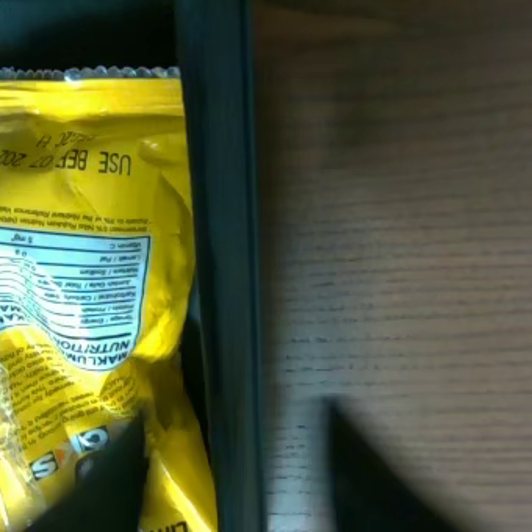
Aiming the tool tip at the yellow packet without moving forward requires 42 mm left and 29 mm up.
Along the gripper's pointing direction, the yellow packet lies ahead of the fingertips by 13 mm.
